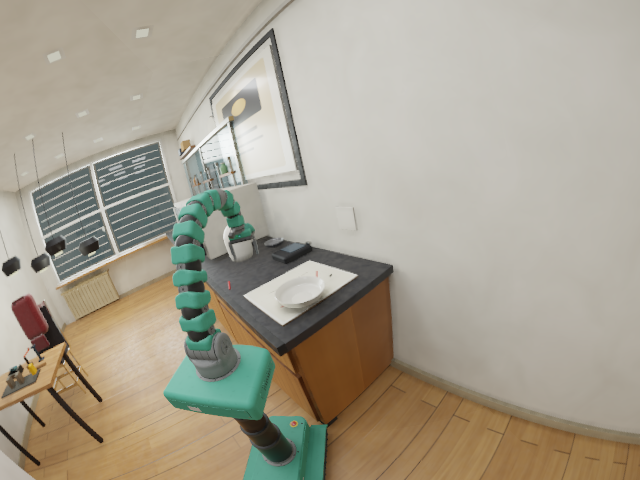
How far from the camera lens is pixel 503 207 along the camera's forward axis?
812 mm

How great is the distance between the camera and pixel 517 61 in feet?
1.72

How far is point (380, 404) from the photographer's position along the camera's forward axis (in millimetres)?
1407

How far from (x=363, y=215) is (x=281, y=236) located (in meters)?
1.06

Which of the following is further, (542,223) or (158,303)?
(158,303)

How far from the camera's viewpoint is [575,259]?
0.60 m

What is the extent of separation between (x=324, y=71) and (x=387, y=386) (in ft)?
6.97

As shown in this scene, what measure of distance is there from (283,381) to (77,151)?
483.1cm

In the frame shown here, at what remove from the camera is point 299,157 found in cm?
164.8

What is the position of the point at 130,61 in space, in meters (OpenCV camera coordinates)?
(-1.734, -1.634, 1.358)

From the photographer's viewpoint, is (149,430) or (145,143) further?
(145,143)

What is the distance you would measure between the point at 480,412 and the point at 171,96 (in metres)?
4.66

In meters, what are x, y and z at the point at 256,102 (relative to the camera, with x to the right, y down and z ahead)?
(-0.522, -1.130, 1.771)

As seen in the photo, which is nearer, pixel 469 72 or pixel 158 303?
pixel 469 72

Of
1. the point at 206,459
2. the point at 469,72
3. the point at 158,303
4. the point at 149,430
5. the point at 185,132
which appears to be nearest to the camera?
the point at 469,72

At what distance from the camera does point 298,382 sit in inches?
45.60

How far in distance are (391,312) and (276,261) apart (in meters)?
0.90

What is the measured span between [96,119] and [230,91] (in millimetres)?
2109

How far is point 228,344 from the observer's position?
2.476ft

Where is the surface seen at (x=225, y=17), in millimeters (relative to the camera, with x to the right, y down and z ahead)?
(-780, -1836, 1345)

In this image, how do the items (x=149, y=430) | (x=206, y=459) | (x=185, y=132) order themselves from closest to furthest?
(x=206, y=459)
(x=149, y=430)
(x=185, y=132)

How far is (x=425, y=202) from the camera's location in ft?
3.60

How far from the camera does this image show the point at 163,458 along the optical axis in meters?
1.04
